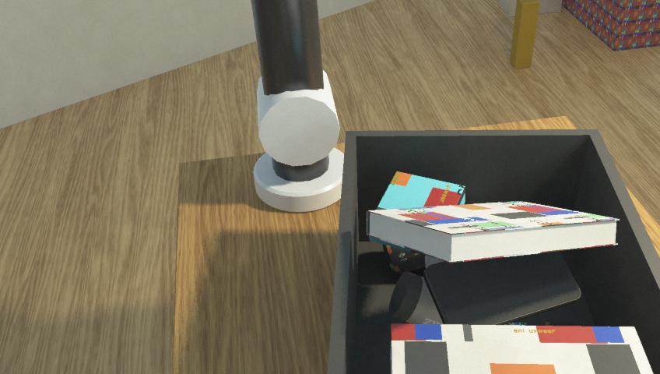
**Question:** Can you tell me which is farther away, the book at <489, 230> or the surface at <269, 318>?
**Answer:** The surface at <269, 318>

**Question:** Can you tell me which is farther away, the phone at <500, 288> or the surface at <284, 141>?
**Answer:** The surface at <284, 141>

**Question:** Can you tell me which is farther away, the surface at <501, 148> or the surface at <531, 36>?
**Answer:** The surface at <531, 36>

